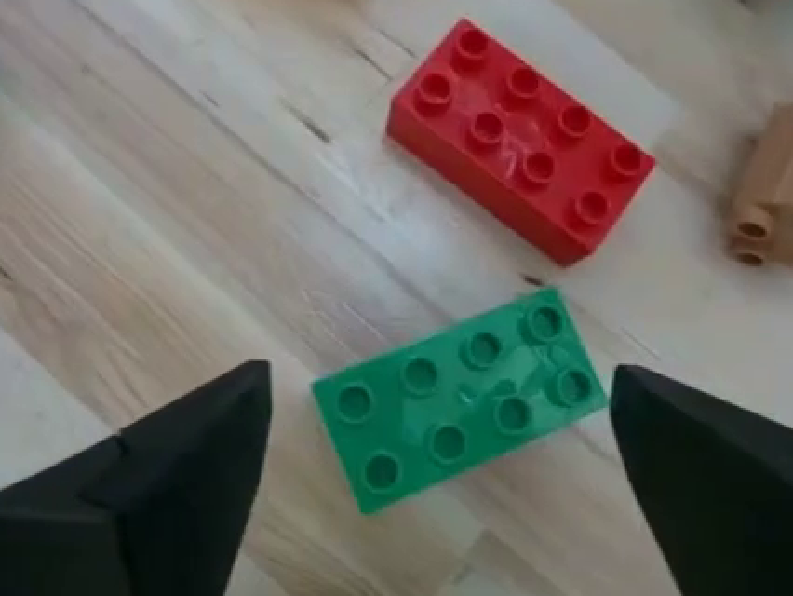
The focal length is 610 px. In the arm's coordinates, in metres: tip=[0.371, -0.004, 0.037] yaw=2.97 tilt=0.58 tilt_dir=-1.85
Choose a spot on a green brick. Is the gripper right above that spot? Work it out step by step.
Green brick: at (456, 418)
Going straight down, the gripper lands at: (424, 391)
Offset right in the picture ≈ 0.007 m
Offset up in the picture ≈ -0.006 m
Picture right, in the arm's axes = (cos(yaw), sin(yaw)) = (cos(2.97), sin(2.97)) = (-0.985, 0.171)
Picture up, in the arm's axes = (-sin(yaw), cos(yaw)) = (-0.171, -0.985)
Move = offset right × picture right + offset up × picture up = 0.007 × (-0.985, 0.171) + (-0.006) × (-0.171, -0.985) = (-0.006, 0.007) m
New position = tip + move = (0.371, -0.004) + (-0.006, 0.007) = (0.365, 0.003) m
Length of the move = √((-0.006)² + 0.007²) = 0.009 m
Lined up (within 0.02 m)? 0.009 < 0.02, so yes
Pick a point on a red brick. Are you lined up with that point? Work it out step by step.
Red brick: at (520, 138)
Going straight down, the gripper lands at: (424, 391)
Offset right in the picture ≈ 0.026 m
Offset up in the picture ≈ 0.064 m
Picture right, in the arm's axes = (cos(yaw), sin(yaw)) = (cos(2.97), sin(2.97)) = (-0.985, 0.171)
Picture up, in the arm's axes = (-sin(yaw), cos(yaw)) = (-0.171, -0.985)
Move = offset right × picture right + offset up × picture up = 0.026 × (-0.985, 0.171) + 0.064 × (-0.171, -0.985) = (-0.037, -0.059) m
New position = tip + move = (0.371, -0.004) + (-0.037, -0.059) = (0.334, -0.063) m
Length of the move = √((-0.037)² + (-0.059)²) = 0.070 m
Lined up (within 0.02 m)? 0.070 ≥ 0.02, so no
